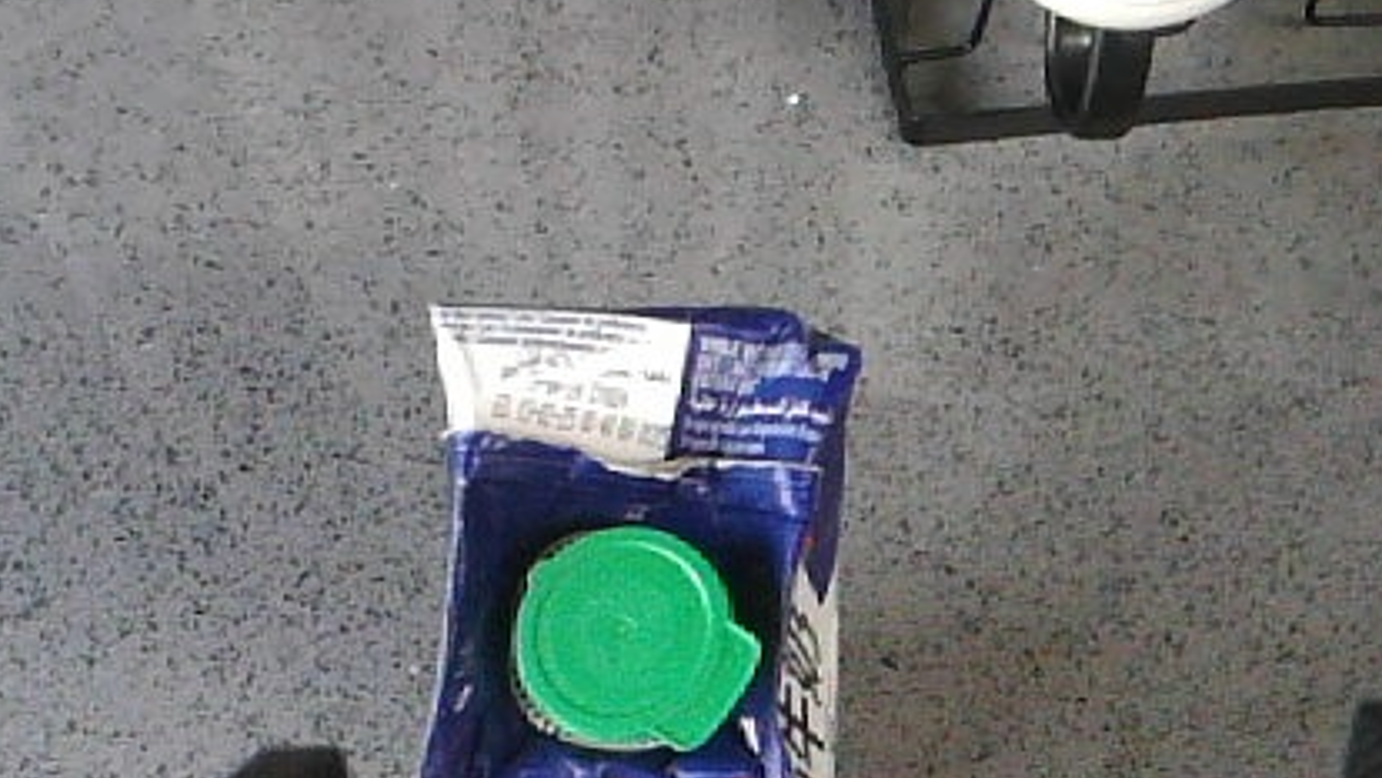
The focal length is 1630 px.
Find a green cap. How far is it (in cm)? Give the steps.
Location: (635, 659)
Edges: (515, 639), (756, 639)
Span in pixels = 756 - 515 = 241 px
True span ≈ 3.5 cm
Distance = focal length * true span / span in pixels = 1630 * 3.5 / 241 = 23.7 cm
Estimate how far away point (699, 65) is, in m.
0.514
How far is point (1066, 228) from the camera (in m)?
0.504
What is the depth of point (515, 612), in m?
0.238
